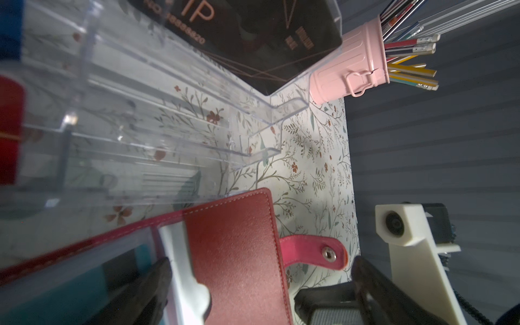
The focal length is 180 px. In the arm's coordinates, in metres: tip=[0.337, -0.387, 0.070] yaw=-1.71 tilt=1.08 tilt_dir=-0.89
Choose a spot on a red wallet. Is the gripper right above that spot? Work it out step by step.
Red wallet: at (241, 256)
Where the gripper would land: (222, 260)
Gap right in the image ≈ 0.011 m
Gap up in the image ≈ 0.001 m
Image right, in the arm's axes = (cos(yaw), sin(yaw)) = (cos(-1.71), sin(-1.71)) = (-0.139, -0.990)
Image up, in the arm's axes = (-sin(yaw), cos(yaw)) = (0.990, -0.139)
Move = gap right × image right + gap up × image up = 0.011 × (-0.139, -0.990) + 0.001 × (0.990, -0.139) = (-0.001, -0.011) m
Target = tip + move = (0.337, -0.387) + (-0.001, -0.011) = (0.336, -0.398) m
Length of the move = √((-0.001)² + (-0.011)²) = 0.011 m
Lined up (within 0.02 m)? 0.011 < 0.02, so yes
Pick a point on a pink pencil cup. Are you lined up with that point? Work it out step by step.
Pink pencil cup: at (356, 71)
Where the gripper would land: (222, 260)
Gap right in the image ≈ 0.196 m
Gap up in the image ≈ 0.217 m
Image right, in the arm's axes = (cos(yaw), sin(yaw)) = (cos(-1.71), sin(-1.71)) = (-0.139, -0.990)
Image up, in the arm's axes = (-sin(yaw), cos(yaw)) = (0.990, -0.139)
Move = gap right × image right + gap up × image up = 0.196 × (-0.139, -0.990) + 0.217 × (0.990, -0.139) = (0.188, -0.224) m
Target = tip + move = (0.337, -0.387) + (0.188, -0.224) = (0.525, -0.611) m
Length of the move = √(0.188² + (-0.224)²) = 0.292 m
Lined up (within 0.02 m)? 0.292 ≥ 0.02, so no
